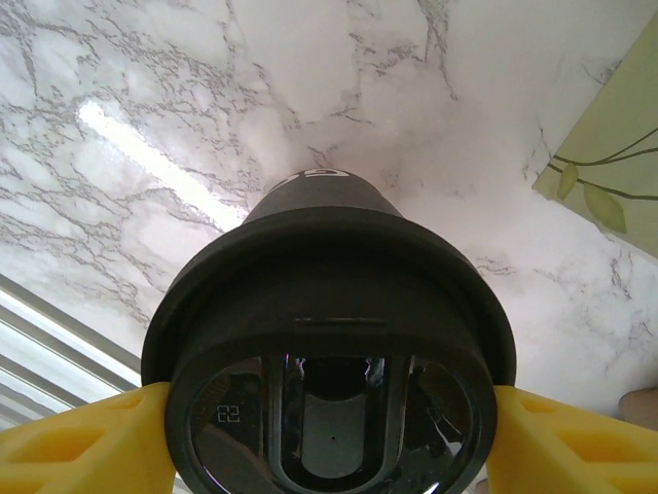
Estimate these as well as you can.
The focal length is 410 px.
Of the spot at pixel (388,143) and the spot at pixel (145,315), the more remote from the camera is the spot at pixel (145,315).
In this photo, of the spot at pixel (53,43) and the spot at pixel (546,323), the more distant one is the spot at pixel (546,323).
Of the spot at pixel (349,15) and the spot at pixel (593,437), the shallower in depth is the spot at pixel (593,437).
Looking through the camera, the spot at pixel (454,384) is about 75 millimeters away.
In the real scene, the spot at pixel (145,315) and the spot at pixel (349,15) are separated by 173 millimeters, point to point.
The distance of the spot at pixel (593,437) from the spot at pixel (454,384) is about 24 millimeters.
